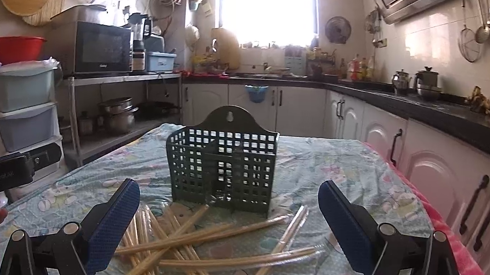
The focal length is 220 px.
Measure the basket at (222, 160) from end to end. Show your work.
Real size ≈ 17.5 cm
Endpoints: (213, 205), (228, 105)
Size in pixels = √((228 - 213)² + (205 - 105)²) = 101 px
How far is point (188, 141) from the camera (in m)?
0.403
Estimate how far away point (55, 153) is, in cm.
15.8
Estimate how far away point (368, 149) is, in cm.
57.9
